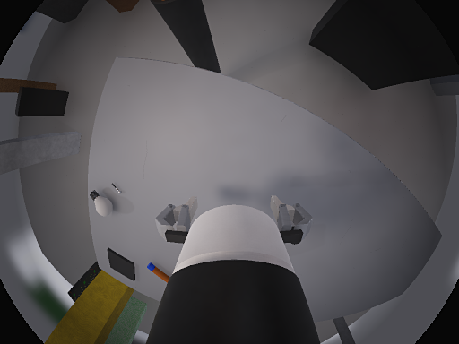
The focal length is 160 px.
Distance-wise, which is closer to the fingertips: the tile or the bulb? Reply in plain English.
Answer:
My pick is the bulb.
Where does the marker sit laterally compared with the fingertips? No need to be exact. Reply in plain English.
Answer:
I'd say 6 inches to the left.
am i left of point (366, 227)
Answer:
Yes.
